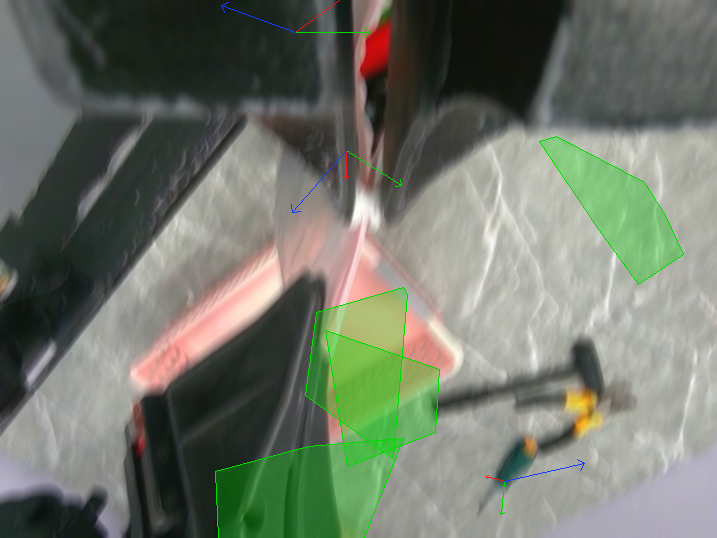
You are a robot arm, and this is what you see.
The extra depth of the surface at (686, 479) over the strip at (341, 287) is 482 mm.
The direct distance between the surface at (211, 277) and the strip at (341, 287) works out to 407 mm.
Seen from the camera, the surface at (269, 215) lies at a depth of 501 mm.
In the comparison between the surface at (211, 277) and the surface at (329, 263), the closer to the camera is the surface at (329, 263).
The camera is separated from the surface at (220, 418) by 175 mm.
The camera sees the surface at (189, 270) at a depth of 536 mm.
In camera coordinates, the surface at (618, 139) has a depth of 455 mm.
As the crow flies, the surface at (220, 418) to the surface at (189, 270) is 390 mm.
